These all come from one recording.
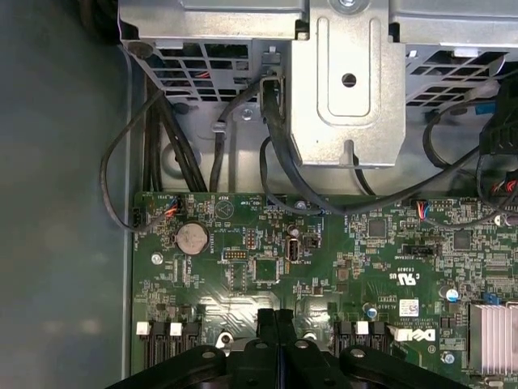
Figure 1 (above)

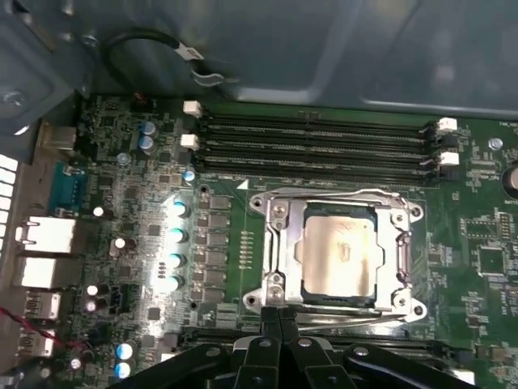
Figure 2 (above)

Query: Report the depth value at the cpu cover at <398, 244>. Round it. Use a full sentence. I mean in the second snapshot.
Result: The depth of the cpu cover at <398, 244> is 18 cm.
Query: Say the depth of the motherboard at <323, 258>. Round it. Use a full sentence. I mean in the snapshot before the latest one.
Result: The scene depth at the motherboard at <323, 258> is 21 cm.
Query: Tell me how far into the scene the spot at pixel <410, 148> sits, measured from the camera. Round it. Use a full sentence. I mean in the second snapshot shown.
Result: The z-distance from the camera to the spot at pixel <410, 148> is 19 cm.
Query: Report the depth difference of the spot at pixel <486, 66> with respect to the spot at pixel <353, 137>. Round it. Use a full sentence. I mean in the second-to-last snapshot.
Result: The depth offset of the spot at pixel <486, 66> relative to the spot at pixel <353, 137> is 2 cm.
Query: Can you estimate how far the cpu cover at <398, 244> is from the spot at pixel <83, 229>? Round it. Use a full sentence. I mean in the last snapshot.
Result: The cpu cover at <398, 244> lies at a distance from the spot at pixel <83, 229> of about 17 cm.
